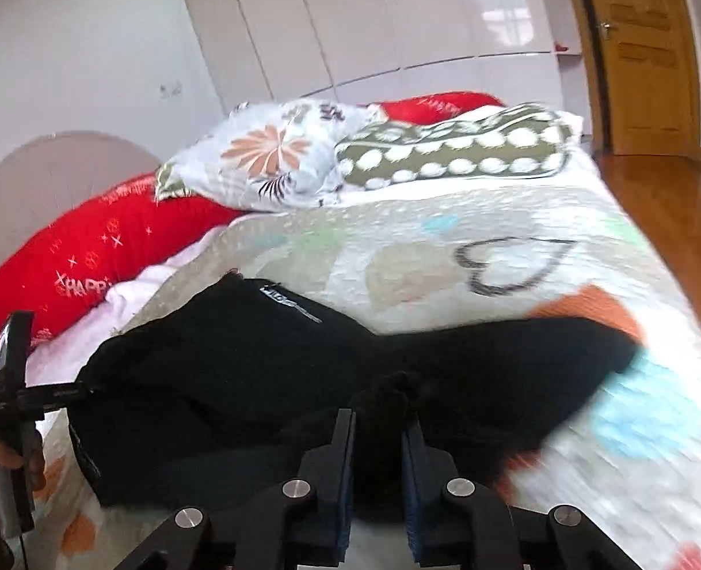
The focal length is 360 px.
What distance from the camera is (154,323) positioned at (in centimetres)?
41.3

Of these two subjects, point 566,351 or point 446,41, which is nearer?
point 566,351

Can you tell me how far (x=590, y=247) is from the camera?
11.68 inches

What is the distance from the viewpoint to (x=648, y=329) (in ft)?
0.639

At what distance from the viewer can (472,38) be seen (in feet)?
4.902

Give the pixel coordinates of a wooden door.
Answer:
(648, 47)

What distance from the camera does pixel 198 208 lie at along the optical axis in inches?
29.17

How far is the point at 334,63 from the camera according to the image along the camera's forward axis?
6.049ft

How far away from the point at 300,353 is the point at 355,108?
740mm

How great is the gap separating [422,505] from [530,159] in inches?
21.26

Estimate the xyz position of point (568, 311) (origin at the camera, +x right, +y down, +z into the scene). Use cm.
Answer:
(16.7, 1.6, 23.5)

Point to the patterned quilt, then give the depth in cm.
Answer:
(538, 255), 31.0 cm

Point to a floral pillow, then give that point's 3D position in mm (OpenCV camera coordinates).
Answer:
(274, 162), at (-157, -252, 686)

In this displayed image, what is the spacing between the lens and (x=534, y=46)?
4.562 ft

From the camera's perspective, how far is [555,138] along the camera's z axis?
44.2 centimetres

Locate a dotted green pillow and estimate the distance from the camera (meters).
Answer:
[458, 154], 0.527 meters

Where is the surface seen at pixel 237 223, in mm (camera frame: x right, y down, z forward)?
(-241, -134, 725)

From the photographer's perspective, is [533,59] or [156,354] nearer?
[156,354]

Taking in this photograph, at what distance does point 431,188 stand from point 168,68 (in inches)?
86.92

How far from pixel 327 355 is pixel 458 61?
1.941 metres

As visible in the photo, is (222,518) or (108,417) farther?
(108,417)
